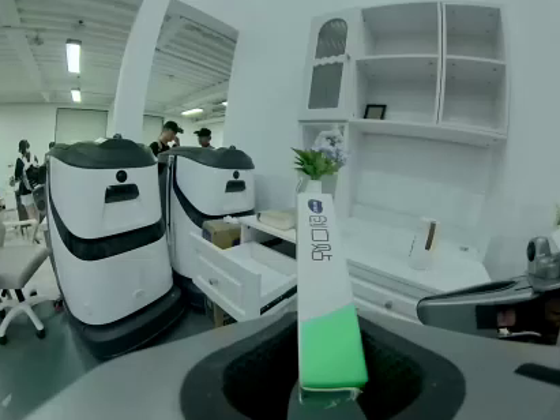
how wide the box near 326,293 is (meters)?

0.028 meters wide.

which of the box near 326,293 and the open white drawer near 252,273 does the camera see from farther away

That would be the open white drawer.

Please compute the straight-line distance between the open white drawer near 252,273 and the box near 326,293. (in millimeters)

461 millimeters

